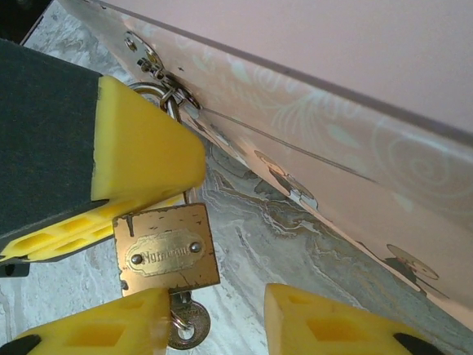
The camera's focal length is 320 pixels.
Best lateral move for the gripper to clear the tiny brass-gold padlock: right.
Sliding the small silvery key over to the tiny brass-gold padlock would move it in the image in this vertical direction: up.
